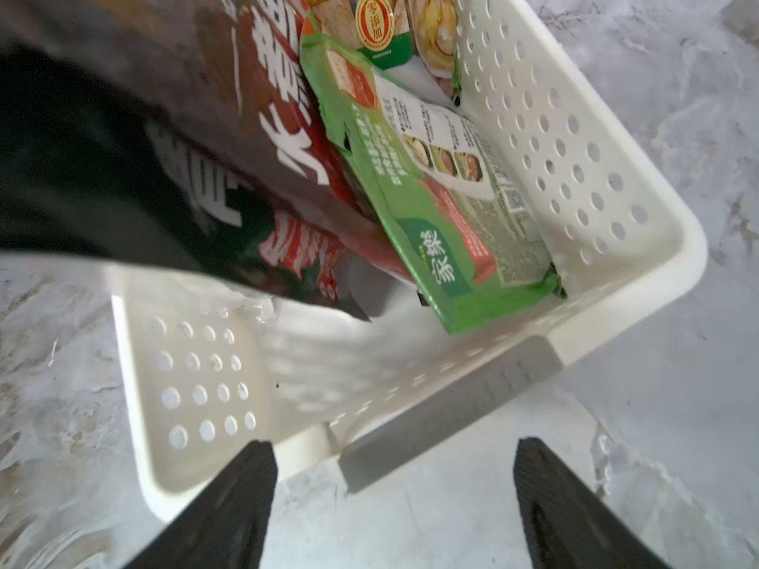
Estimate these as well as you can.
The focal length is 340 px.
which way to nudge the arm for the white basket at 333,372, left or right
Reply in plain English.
My answer: left.

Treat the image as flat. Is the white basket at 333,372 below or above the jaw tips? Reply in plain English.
In the image, the white basket at 333,372 is above the jaw tips.

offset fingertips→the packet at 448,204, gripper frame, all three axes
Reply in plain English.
Head 2.1 centimeters to the right, 4.4 centimeters up and 7.5 centimeters forward.

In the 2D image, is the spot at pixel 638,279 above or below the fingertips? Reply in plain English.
In the 2D image, the spot at pixel 638,279 is above the fingertips.

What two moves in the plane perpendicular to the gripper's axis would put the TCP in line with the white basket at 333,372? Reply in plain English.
The alignment correction needed for the white basket at 333,372 in the end effector's frame is 3.8 centimeters to the left and 5.7 centimeters down.

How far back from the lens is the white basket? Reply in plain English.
It's 20.2 centimeters away.

